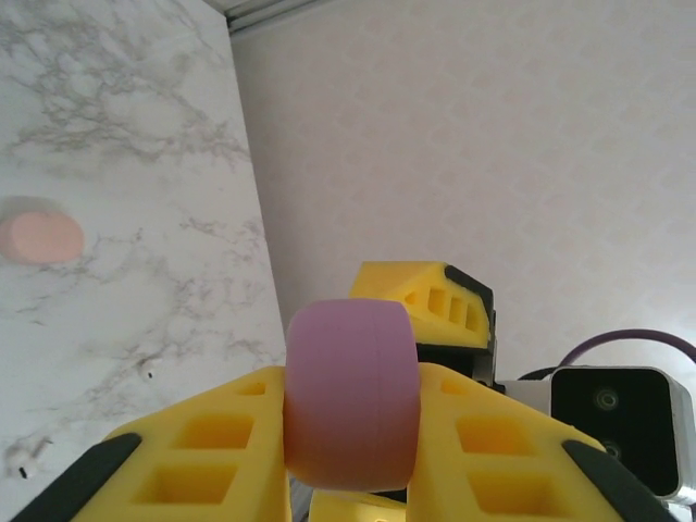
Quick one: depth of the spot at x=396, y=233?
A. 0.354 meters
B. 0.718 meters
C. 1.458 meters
B. 0.718 meters
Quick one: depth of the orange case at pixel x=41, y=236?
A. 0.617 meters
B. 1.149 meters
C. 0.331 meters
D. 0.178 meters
C. 0.331 meters
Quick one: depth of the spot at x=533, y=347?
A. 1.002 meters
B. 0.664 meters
B. 0.664 meters
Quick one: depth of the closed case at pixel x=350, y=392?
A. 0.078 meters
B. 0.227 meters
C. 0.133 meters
A. 0.078 meters
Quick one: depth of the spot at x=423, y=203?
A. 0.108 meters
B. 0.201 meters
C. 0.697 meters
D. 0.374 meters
C. 0.697 meters
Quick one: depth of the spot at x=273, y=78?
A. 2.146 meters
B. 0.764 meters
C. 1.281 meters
B. 0.764 meters
